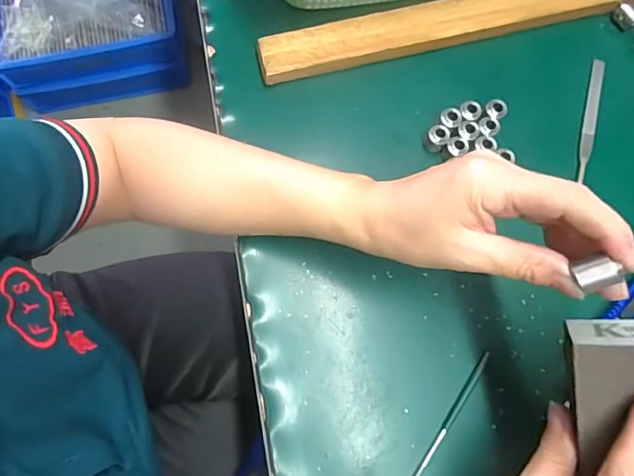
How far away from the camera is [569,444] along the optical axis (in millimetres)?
264

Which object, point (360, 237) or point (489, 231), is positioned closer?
point (489, 231)

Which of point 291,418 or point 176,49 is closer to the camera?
point 291,418

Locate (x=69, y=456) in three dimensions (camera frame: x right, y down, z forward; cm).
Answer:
(-12.3, 10.9, 23.0)

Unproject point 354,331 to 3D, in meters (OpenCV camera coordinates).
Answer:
(0.025, 0.065, 0.342)

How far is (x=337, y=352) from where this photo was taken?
33.8 centimetres

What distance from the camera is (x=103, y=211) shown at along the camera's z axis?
1.064 ft

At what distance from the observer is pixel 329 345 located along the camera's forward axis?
0.339 m

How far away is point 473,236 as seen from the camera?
0.801 feet

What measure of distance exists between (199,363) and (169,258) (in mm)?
112

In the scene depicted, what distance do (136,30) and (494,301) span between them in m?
0.911

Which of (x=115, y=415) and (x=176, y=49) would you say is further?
(x=176, y=49)

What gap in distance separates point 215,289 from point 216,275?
0.017 metres

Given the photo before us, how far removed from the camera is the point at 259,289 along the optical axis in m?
0.342

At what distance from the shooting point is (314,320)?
341 mm

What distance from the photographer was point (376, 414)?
1.084 feet

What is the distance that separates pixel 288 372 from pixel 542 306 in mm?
184

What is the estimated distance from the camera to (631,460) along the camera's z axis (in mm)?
231

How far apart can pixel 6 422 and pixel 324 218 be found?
0.192m

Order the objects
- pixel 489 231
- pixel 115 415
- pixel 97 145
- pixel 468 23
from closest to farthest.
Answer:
1. pixel 489 231
2. pixel 115 415
3. pixel 97 145
4. pixel 468 23

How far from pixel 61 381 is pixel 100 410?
3.0 cm

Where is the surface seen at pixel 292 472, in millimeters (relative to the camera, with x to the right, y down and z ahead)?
(-17, 152, 316)

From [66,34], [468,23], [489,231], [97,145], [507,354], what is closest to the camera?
[489,231]
